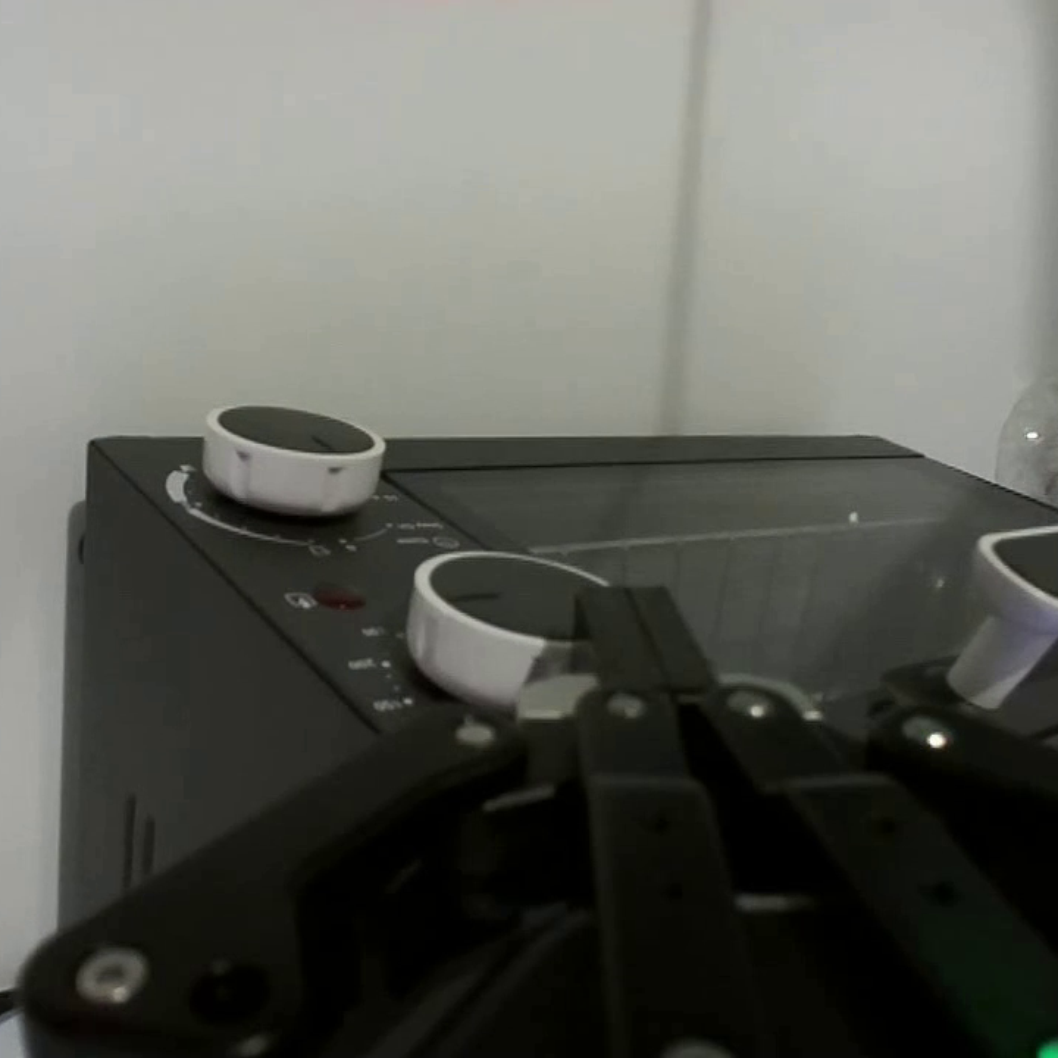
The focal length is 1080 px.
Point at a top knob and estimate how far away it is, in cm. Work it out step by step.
Location: (290, 460)
Edge pixels: (202, 444), (378, 479)
Apparent size = √((378 - 202)² + (479 - 444)²) = 179 px
Real size ≈ 3.9 cm
Depth = focal length × real size / apparent size = 1080 × 3.9 / 179 = 23.5 cm
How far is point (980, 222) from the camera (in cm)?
50.2
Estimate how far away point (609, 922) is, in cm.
8.4
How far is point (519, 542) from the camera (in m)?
0.264
